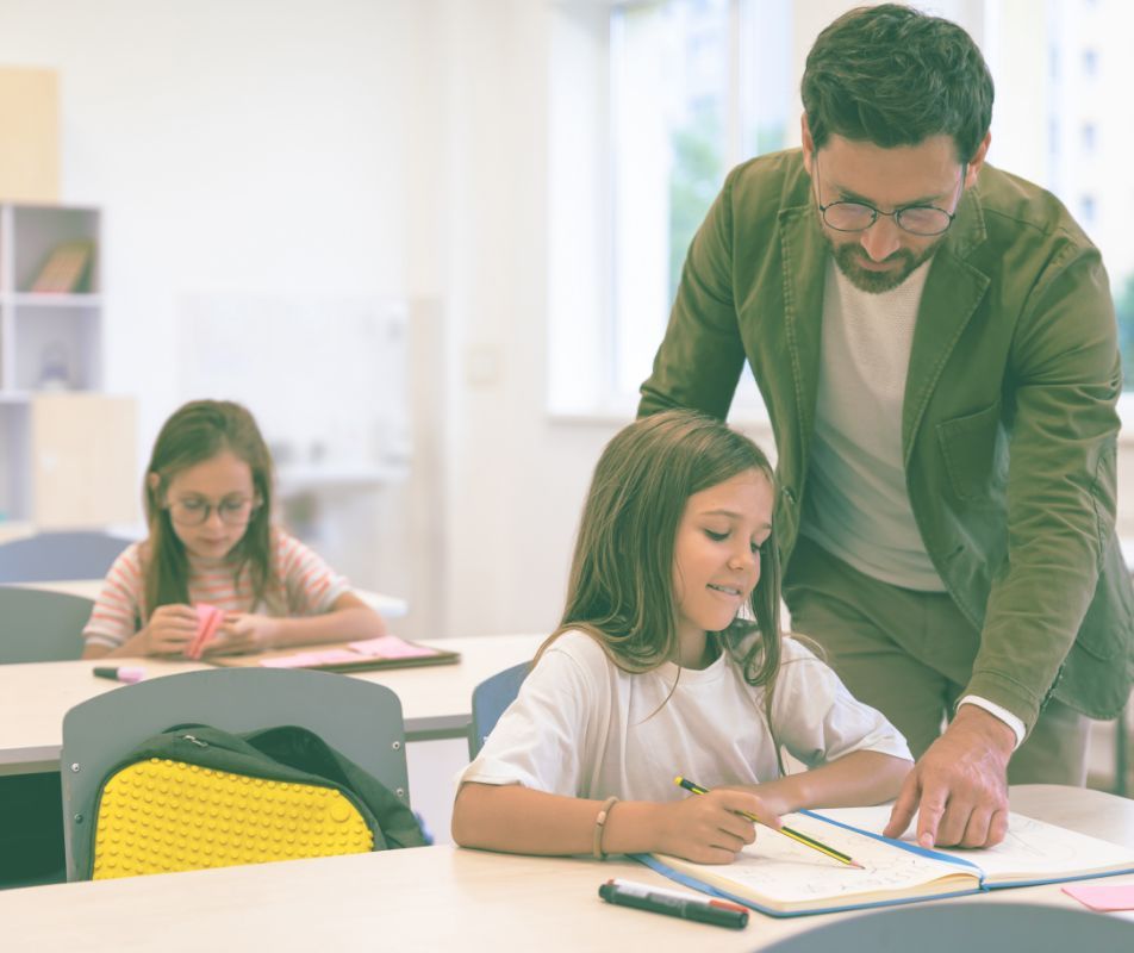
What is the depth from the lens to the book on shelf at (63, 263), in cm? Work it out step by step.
Opposite edges: (31, 284), (91, 284)
Physical size across the line of sight ≈ 20.7 cm
Size in the image = 91 - 31 = 60 px
Focal length ≈ 1470 px
Depth = focal length · physical size / size in the image = 1470 · 20.7 / 60 = 507.1 cm
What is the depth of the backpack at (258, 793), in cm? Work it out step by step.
Opposite edges: (89, 871), (430, 837)
Physical size across the line of sight ≈ 36.1 cm
Size in the image = √((430 - 89)² + (871 - 837)²) = 343 px
Depth = focal length · physical size / size in the image = 1470 · 36.1 / 343 = 154.7 cm
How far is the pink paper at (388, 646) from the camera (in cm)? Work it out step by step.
Opposite edges: (349, 649), (439, 649)
Physical size across the line of sight ≈ 15.1 cm
Size in the image = 439 - 349 = 90 px
Depth = focal length · physical size / size in the image = 1470 · 15.1 / 90 = 246.6 cm
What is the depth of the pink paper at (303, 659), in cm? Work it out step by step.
Opposite edges: (258, 664), (360, 655)
Physical size across the line of sight ≈ 16.6 cm
Size in the image = √((360 - 258)² + (664 - 655)²) = 102 px
Depth = focal length · physical size / size in the image = 1470 · 16.6 / 102 = 239.2 cm
